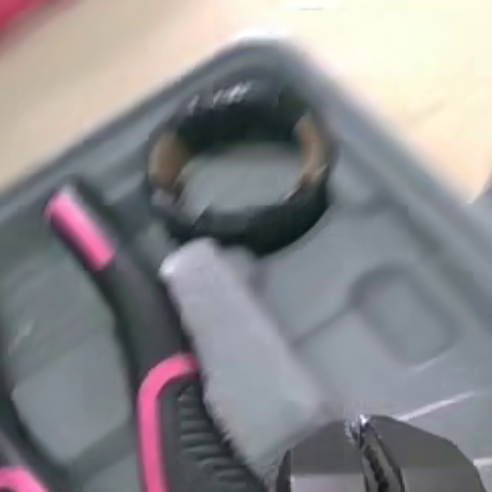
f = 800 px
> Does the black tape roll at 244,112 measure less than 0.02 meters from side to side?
no
